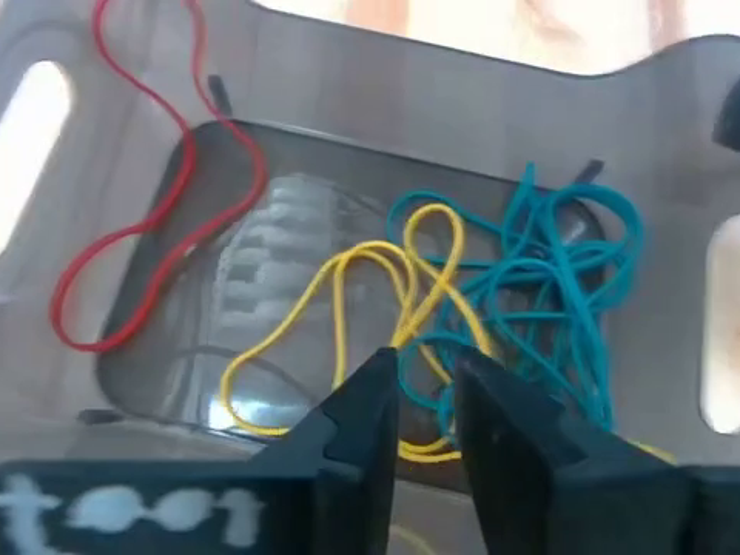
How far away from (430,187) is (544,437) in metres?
0.14

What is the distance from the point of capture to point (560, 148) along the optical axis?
206 mm

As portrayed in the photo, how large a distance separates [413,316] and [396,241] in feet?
0.10

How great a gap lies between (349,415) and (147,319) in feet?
0.43

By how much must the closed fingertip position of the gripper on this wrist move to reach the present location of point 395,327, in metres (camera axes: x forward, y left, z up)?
(0.070, 0.004, 0.002)

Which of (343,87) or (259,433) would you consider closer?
(259,433)

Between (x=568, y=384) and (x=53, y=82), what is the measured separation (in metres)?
0.24

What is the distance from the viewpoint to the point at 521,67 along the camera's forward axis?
218mm

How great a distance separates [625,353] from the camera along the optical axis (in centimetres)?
18.0

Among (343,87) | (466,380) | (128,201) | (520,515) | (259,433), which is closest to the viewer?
(520,515)

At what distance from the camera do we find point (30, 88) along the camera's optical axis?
20.8 centimetres

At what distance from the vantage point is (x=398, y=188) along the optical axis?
7.72 inches

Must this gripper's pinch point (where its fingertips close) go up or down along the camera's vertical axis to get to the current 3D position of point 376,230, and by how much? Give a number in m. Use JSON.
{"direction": "up", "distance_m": 0.038}

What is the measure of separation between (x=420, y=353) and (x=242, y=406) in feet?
0.21

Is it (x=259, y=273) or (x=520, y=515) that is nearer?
(x=520, y=515)

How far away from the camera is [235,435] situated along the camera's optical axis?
0.17 m

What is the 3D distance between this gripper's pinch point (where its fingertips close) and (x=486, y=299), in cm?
8.0

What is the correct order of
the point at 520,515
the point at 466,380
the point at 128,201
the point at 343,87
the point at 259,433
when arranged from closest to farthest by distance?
the point at 520,515 → the point at 466,380 → the point at 259,433 → the point at 128,201 → the point at 343,87

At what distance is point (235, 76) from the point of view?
0.21 metres

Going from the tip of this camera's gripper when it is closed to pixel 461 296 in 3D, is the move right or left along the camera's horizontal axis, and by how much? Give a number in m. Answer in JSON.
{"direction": "right", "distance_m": 0.020}

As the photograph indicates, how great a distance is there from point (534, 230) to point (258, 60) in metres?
0.14

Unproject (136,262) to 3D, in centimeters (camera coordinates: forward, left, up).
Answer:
(18.3, 8.5, 0.5)

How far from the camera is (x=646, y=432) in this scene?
0.17 meters

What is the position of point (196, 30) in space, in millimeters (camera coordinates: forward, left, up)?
(219, 75, 108)

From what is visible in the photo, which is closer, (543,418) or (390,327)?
(543,418)

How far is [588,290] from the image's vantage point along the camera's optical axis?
7.30 inches

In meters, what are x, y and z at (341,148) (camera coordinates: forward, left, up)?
(0.201, 0.011, 0.052)
